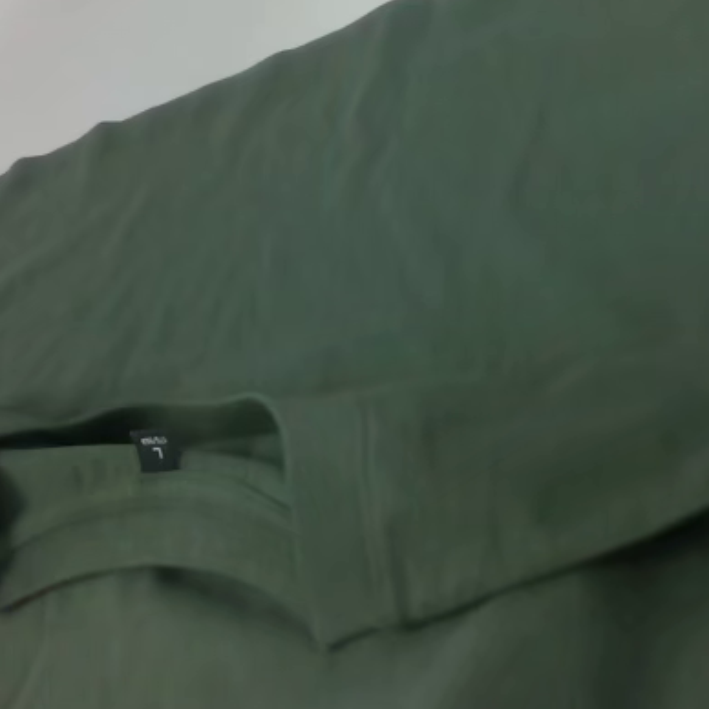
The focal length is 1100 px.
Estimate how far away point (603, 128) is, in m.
0.385
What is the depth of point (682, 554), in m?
0.261
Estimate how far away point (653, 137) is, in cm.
36.8
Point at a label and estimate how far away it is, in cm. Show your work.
Pixel: (156, 446)
Endpoints: (153, 429), (157, 473)
Apparent span = √((157 − 153)² + (473 − 429)²) = 44 px
Actual span ≈ 1.6 cm
Depth = focal length × actual span ÷ apparent span = 1100 × 1.6 ÷ 44 = 40.0 cm
